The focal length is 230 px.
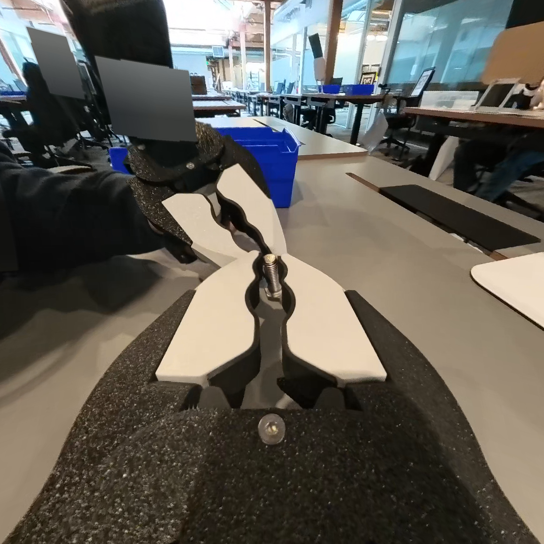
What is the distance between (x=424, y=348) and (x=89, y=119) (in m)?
4.41

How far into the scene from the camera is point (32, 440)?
141mm

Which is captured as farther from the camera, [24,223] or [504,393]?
[24,223]

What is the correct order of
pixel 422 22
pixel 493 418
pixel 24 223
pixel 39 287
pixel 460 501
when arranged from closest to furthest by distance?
pixel 460 501 → pixel 493 418 → pixel 24 223 → pixel 39 287 → pixel 422 22

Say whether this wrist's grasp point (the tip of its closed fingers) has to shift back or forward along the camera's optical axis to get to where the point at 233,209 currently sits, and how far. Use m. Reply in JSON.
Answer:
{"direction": "forward", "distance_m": 0.026}

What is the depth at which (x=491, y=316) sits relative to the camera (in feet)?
0.72

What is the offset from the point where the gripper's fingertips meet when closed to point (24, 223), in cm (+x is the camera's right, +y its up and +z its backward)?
(-23.4, 3.6, -7.4)

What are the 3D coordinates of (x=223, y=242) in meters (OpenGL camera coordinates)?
(-0.032, 0.019, -0.150)

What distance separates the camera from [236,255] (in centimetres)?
14.7

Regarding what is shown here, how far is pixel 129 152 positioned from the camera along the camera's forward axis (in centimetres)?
16.9

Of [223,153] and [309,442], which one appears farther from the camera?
[223,153]

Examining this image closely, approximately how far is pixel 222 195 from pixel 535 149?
1783mm

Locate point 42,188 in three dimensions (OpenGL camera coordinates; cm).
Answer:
(-22.0, 8.0, -21.9)

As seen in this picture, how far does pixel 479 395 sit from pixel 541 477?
0.145ft

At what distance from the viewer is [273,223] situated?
0.519ft

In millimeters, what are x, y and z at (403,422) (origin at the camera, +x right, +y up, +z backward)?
(30, -35, -53)

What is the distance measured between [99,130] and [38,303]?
4.27 metres

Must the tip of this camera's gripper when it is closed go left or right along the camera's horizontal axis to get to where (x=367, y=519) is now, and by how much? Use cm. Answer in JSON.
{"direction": "right", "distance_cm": 1.6}

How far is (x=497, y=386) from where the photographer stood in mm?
167

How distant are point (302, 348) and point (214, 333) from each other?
29mm

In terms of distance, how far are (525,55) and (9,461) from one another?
2235 mm

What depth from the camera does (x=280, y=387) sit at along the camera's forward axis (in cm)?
16.7

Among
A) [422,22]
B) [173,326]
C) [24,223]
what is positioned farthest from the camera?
[422,22]

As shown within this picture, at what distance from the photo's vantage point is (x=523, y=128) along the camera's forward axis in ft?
4.00

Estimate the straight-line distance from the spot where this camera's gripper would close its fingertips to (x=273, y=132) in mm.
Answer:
472

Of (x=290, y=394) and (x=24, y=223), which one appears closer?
(x=290, y=394)

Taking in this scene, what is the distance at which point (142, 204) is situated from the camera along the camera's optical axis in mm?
158
